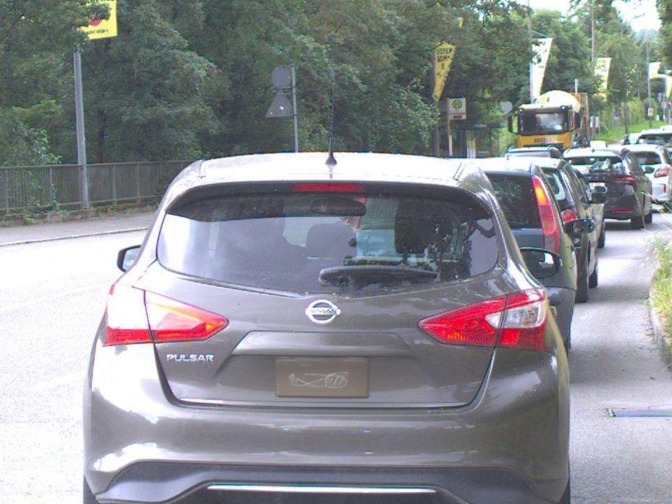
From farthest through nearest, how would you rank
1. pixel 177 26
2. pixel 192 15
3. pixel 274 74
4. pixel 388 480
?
1. pixel 274 74
2. pixel 192 15
3. pixel 177 26
4. pixel 388 480

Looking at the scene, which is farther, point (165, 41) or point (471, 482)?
point (165, 41)

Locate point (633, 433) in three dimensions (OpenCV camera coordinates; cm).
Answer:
(165, 100, 1349)

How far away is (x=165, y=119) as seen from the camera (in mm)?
58140

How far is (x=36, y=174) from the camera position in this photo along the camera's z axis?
49.8 meters

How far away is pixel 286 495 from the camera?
8133 mm

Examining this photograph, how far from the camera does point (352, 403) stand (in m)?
8.22

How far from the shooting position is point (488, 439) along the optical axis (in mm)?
8126

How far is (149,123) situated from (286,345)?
53.0m

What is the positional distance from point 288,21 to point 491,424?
56.9 meters

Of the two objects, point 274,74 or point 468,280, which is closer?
point 468,280

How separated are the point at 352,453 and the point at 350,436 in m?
0.07

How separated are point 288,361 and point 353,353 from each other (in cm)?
23

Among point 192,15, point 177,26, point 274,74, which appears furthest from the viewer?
point 274,74

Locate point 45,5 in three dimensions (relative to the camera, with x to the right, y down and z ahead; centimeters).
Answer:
(-606, -511, 4983)

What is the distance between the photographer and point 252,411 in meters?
8.25

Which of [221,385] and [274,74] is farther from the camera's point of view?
[274,74]

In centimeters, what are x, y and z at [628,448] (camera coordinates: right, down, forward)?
(154, 103, 1285)

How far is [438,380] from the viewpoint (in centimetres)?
820

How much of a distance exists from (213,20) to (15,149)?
15282 mm

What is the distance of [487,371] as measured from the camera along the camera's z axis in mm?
8214

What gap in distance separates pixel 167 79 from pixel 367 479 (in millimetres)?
55767

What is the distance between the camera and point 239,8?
65.0 metres
